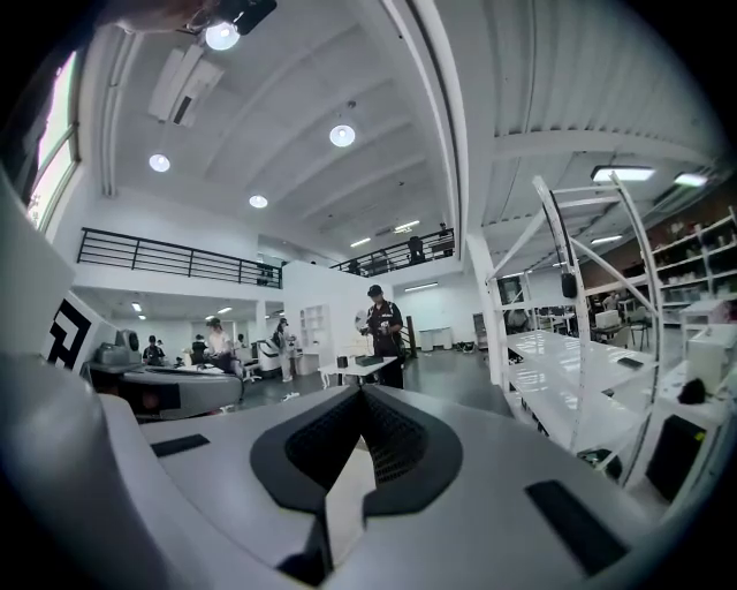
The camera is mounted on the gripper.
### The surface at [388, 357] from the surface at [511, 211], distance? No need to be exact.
120 in.

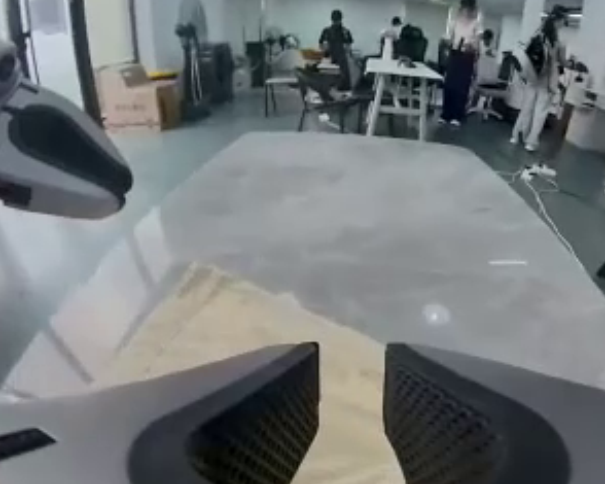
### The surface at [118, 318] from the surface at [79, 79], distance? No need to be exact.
139 in.

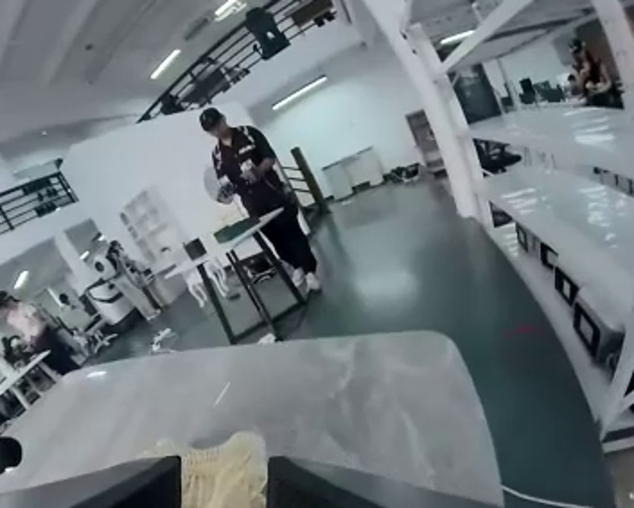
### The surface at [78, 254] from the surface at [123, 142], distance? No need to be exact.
91 in.

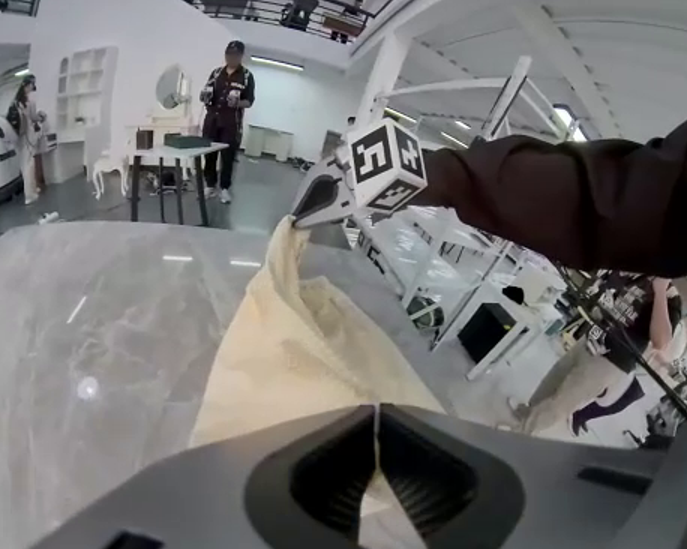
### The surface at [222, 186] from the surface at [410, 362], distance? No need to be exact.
123 in.

